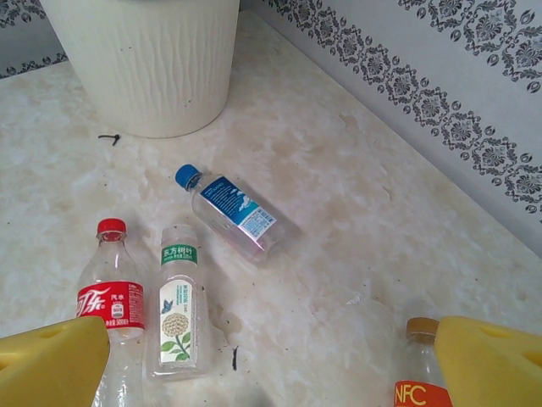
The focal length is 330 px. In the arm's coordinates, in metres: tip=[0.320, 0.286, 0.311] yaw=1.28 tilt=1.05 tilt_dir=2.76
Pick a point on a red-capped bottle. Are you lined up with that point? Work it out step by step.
Red-capped bottle: at (110, 286)
Spot straight below the gripper: (230, 402)
Gap right in the image ~ -0.124 m
Gap up in the image ~ 0.094 m
Image right, in the arm's axes = (cos(yaw), sin(yaw)) = (cos(1.28), sin(1.28)) = (0.287, 0.958)
Image up, in the arm's axes = (-sin(yaw), cos(yaw)) = (-0.958, 0.287)
Move = gap right * image right + gap up * image up = -0.124 * (0.287, 0.958) + 0.094 * (-0.958, 0.287) = (-0.126, -0.092) m
Goal = tip + move = (0.320, 0.286) + (-0.126, -0.092) = (0.194, 0.194) m
Distance to move = sqrt((-0.126)**2 + (-0.092)**2) = 0.156 m
Lined up (within 0.02 m)? 0.156 >= 0.02, so no
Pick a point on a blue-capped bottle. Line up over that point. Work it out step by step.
Blue-capped bottle: at (246, 224)
Spot straight below the gripper: (230, 402)
Gap right in the image ~ 0.005 m
Gap up in the image ~ 0.177 m
Image right, in the arm's axes = (cos(yaw), sin(yaw)) = (cos(1.28), sin(1.28)) = (0.287, 0.958)
Image up, in the arm's axes = (-sin(yaw), cos(yaw)) = (-0.958, 0.287)
Move = gap right * image right + gap up * image up = 0.005 * (0.287, 0.958) + 0.177 * (-0.958, 0.287) = (-0.168, 0.056) m
Goal = tip + move = (0.320, 0.286) + (-0.168, 0.056) = (0.152, 0.342) m
Distance to move = sqrt((-0.168)**2 + 0.056**2) = 0.177 m
Lined up already (within 0.02 m)? 0.177 >= 0.02, so no
